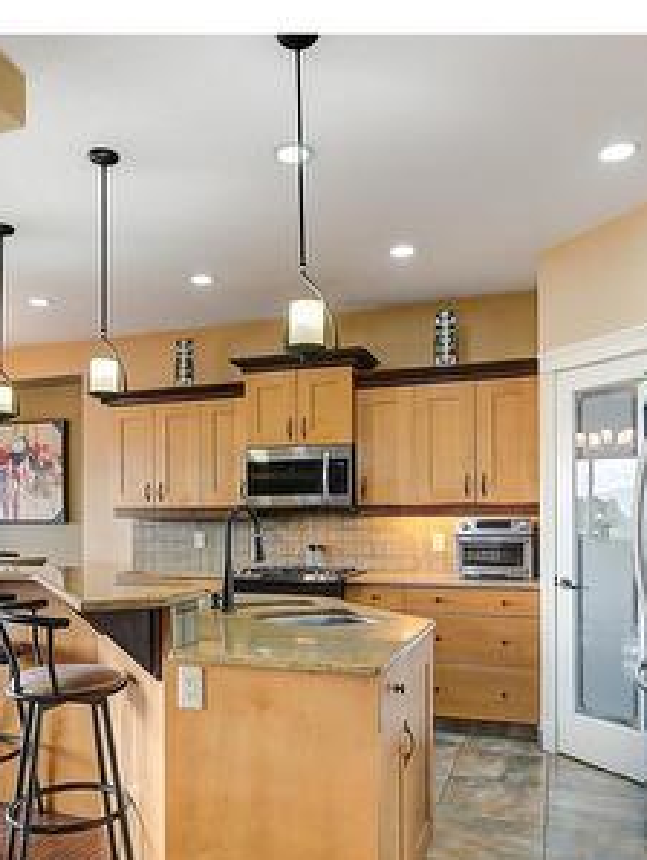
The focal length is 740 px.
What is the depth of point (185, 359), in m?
5.844
